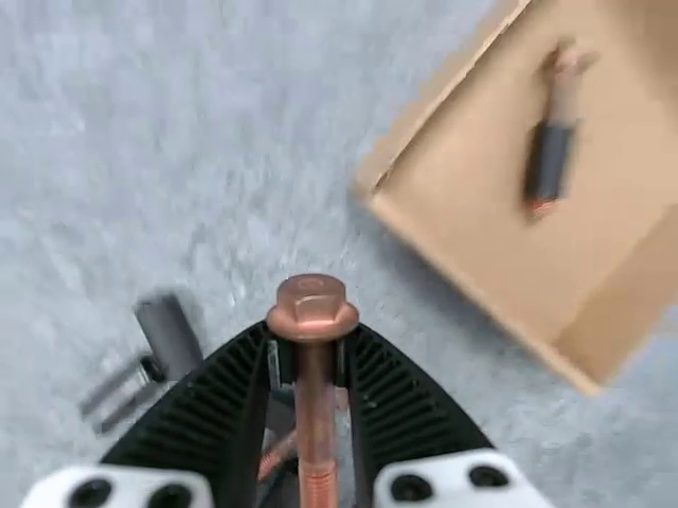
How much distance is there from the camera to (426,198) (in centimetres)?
23.0

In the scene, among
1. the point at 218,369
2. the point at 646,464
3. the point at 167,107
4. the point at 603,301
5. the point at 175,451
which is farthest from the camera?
the point at 646,464

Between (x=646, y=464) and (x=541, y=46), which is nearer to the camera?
(x=541, y=46)

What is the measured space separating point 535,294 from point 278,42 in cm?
17.7

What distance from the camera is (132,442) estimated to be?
86mm

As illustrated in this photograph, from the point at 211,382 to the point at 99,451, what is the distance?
0.522ft

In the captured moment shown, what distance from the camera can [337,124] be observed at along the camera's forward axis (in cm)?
21.5

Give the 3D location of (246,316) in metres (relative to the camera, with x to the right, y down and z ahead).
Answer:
(-0.037, 0.032, 0.226)

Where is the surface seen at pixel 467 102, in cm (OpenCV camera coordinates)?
(6.6, -6.8, 22.4)

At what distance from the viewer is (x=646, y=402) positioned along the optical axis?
29.2 centimetres

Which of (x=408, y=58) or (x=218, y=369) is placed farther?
(x=408, y=58)

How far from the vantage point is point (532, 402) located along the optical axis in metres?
0.272

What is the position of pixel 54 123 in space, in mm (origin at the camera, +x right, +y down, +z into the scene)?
(-107, -50, 192)

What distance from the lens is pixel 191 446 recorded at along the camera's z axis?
0.281 ft

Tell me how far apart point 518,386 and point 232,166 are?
0.195 m

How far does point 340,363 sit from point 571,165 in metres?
0.187

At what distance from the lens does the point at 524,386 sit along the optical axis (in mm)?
269

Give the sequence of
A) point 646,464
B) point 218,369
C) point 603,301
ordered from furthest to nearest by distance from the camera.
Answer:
point 646,464
point 603,301
point 218,369

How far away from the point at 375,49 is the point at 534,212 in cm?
10.9

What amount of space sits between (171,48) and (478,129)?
141 mm

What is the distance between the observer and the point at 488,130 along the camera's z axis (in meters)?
0.230

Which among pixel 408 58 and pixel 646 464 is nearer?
pixel 408 58

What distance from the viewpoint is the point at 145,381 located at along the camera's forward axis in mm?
214
